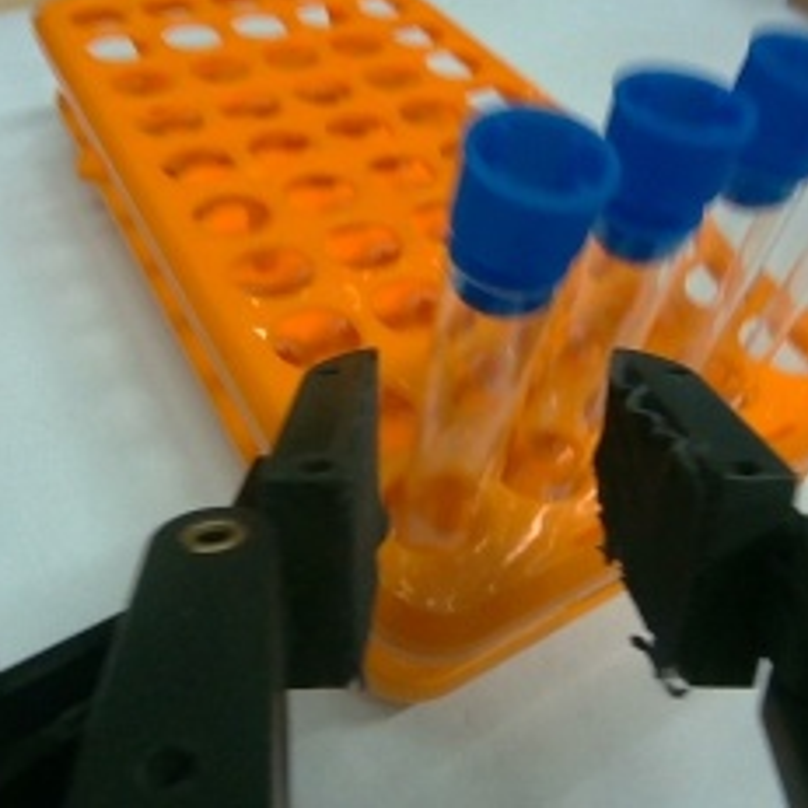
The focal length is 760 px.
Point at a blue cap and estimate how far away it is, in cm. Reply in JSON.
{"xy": [540, 176], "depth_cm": 8.3}
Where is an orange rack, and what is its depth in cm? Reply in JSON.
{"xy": [278, 92], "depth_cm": 21.7}
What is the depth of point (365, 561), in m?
0.081
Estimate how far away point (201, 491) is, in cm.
18.3
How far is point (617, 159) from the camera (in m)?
0.079
